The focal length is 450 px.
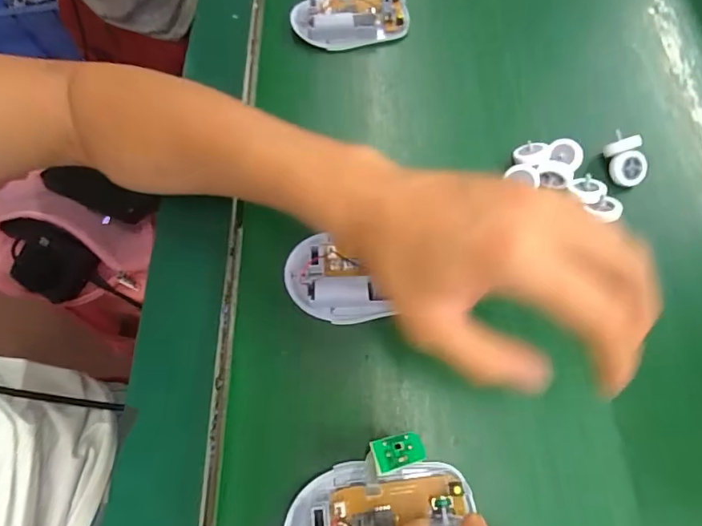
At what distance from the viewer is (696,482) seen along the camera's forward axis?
463 mm

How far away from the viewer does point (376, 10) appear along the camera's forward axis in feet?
1.168

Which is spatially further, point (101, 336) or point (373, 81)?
point (101, 336)

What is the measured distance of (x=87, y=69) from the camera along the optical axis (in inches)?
10.97

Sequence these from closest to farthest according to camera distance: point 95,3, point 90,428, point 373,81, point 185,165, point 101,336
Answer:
point 185,165 < point 373,81 < point 90,428 < point 95,3 < point 101,336

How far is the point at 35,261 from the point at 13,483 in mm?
326

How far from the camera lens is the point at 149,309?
1.081 ft

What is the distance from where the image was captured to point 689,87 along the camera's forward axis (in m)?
0.327

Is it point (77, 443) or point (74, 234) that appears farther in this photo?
point (74, 234)

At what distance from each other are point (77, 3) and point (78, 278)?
46.8 centimetres

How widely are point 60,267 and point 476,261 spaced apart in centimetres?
57.9

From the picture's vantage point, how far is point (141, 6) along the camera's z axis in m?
0.678

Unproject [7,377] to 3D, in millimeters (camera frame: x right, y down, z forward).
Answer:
(-298, 97, 409)

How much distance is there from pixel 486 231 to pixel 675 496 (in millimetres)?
490

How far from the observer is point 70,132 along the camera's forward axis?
264mm

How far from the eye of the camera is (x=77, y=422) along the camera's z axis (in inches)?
15.15

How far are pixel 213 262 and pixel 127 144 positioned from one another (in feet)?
0.309

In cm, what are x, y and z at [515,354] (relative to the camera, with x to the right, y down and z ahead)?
(7.1, 3.8, 19.4)

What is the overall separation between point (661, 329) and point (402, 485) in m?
0.375

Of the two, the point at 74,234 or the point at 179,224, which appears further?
the point at 74,234

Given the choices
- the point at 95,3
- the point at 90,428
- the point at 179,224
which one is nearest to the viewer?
the point at 179,224

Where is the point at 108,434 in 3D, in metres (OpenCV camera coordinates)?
(-0.200, 0.140, 0.392)

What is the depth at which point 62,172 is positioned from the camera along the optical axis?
604 mm
